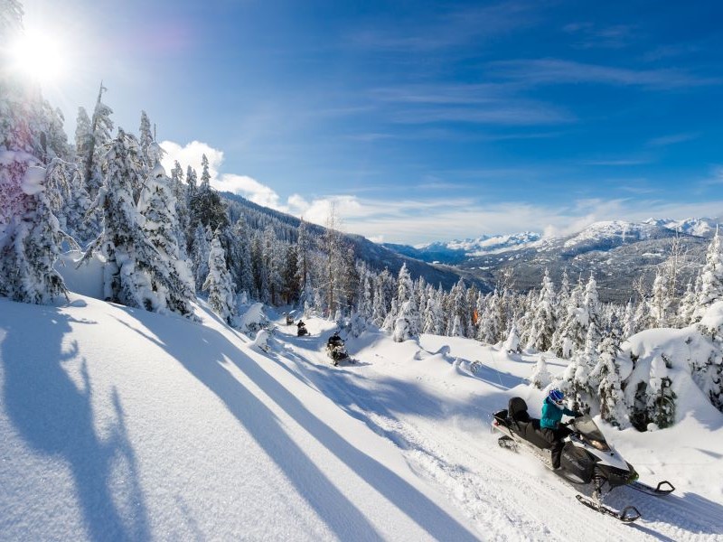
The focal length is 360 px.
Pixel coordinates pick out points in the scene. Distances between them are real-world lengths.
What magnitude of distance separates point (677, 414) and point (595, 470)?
4.04m

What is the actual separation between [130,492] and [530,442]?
8.11 metres

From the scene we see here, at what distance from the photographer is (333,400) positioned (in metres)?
11.9

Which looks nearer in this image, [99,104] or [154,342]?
[154,342]

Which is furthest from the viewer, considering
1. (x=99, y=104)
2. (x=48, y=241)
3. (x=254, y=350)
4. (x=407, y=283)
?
(x=407, y=283)

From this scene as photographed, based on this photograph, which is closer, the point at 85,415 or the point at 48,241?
the point at 85,415

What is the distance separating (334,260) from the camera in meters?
37.4

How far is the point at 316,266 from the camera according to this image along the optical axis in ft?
213

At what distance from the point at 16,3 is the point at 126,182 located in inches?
215

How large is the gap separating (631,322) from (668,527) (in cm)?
6238

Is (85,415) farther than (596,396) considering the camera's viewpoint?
No

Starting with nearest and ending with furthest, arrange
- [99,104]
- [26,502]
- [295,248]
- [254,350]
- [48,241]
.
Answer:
[26,502] < [48,241] < [254,350] < [99,104] < [295,248]

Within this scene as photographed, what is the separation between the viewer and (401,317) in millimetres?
26516

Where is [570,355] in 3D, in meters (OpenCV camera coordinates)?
(16.39, 6.62, 27.83)

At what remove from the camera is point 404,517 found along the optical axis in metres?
4.83

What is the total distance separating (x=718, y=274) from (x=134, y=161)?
3662 centimetres

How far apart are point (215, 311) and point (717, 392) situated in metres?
27.5

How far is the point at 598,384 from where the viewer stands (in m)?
10.2

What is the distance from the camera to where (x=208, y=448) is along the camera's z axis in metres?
4.32

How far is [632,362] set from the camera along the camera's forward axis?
9797mm

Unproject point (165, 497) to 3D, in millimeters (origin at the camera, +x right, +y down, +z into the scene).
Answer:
(-1810, 2094, 3287)

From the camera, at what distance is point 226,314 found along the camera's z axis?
92.8 ft

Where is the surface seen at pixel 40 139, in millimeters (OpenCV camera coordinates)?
(-8823, -3611, 9758)
